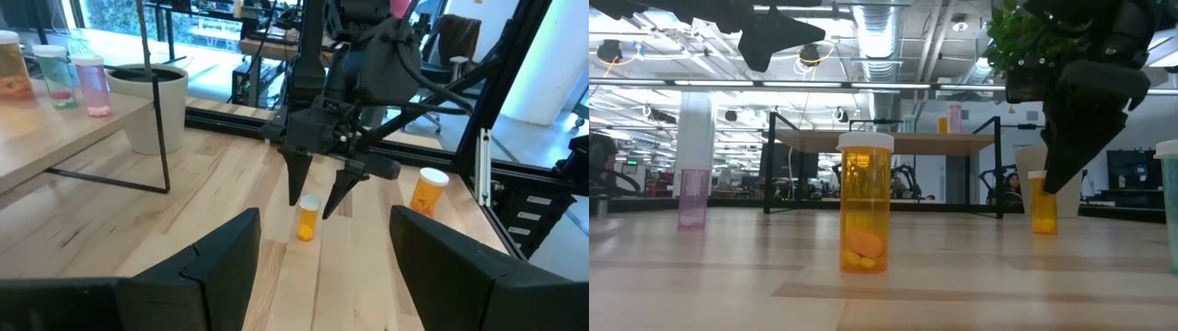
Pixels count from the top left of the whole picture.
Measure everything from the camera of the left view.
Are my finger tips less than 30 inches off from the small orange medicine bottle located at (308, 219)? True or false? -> True.
